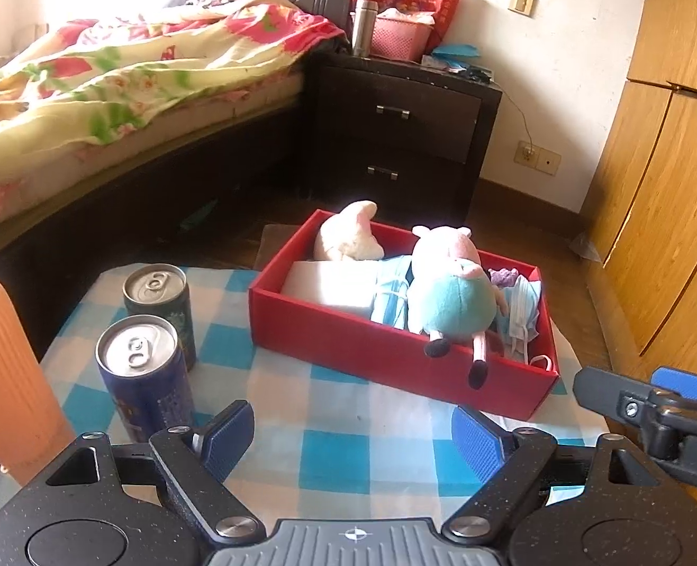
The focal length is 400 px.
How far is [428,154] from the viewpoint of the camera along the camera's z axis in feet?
3.507

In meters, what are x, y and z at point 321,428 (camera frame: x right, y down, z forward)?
(-0.023, 0.122, 0.317)

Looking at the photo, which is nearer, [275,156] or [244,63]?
[244,63]

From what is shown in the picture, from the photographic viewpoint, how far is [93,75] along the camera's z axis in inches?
24.61

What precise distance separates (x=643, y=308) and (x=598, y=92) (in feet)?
2.826

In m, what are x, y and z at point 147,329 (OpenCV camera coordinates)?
(-0.127, 0.027, 0.226)

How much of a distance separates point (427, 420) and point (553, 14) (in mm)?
1429

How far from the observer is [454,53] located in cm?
110.0

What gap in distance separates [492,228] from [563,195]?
35.4 centimetres

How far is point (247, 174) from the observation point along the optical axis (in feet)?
3.177

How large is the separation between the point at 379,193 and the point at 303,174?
0.831 ft

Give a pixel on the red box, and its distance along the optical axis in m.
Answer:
(334,326), 0.341 m

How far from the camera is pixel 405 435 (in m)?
0.321

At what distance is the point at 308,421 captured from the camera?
1.052 feet

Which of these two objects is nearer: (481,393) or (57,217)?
(481,393)

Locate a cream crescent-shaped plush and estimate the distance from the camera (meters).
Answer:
[349,234], 0.418 meters

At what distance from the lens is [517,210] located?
142.0 centimetres

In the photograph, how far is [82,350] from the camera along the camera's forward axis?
0.332 m

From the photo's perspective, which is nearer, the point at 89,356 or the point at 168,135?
the point at 89,356

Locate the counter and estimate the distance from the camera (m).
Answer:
[346, 453], 0.299 m
